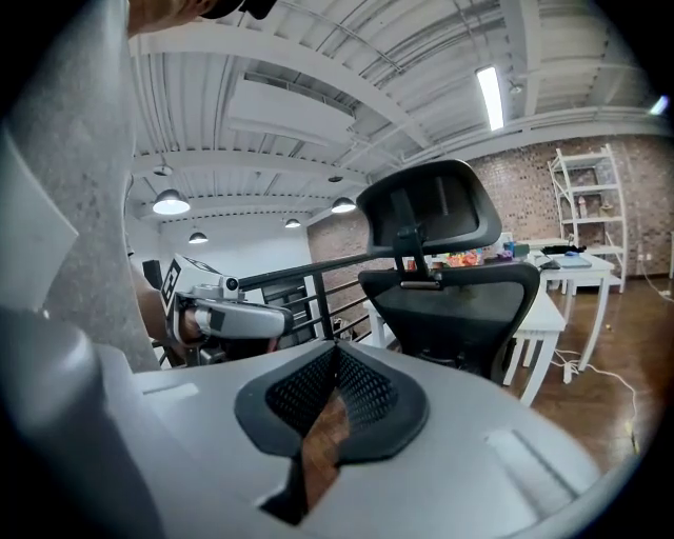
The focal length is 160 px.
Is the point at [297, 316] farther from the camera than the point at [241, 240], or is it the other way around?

I think the point at [297, 316].

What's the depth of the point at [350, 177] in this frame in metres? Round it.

3.6 m or so.

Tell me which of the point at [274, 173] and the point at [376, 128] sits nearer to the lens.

The point at [376, 128] is nearer the lens.

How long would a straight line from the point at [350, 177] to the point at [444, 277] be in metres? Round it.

Looks like 3.9 m.

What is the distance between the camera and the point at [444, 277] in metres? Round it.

Its depth is about 0.3 m.

